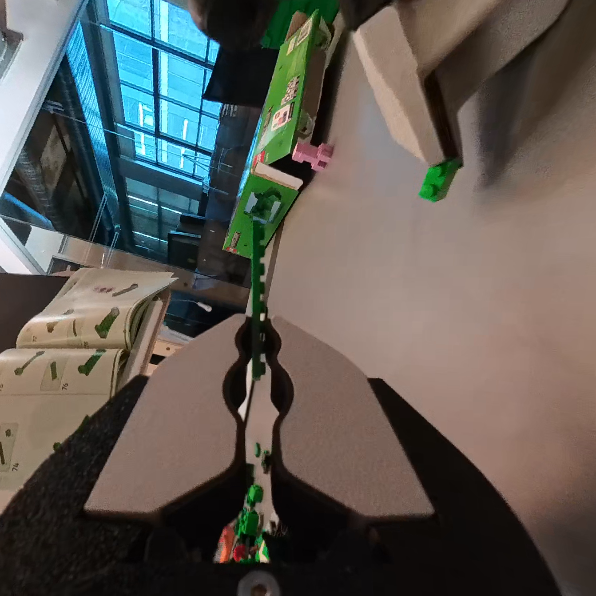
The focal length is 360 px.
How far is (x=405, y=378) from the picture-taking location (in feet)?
0.566

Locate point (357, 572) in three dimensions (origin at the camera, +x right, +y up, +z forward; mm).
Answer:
(8, -40, 48)

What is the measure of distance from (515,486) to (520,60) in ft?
0.552

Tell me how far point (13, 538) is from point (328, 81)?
0.624 meters

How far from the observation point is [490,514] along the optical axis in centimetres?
6.4

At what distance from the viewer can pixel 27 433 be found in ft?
1.205

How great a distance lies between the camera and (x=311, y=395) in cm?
8.8

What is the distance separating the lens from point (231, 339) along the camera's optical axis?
108mm

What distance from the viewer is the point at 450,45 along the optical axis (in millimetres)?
142

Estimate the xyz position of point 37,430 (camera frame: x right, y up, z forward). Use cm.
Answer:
(-31.3, -16.1, 37.0)

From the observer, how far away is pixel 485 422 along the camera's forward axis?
0.408 feet

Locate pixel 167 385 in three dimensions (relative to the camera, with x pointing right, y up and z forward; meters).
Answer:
(-0.035, -0.024, 0.086)

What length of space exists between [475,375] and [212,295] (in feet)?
13.362

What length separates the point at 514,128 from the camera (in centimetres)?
16.5

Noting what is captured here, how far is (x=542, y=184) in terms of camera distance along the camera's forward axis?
0.463ft

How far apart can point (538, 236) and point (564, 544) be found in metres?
0.092
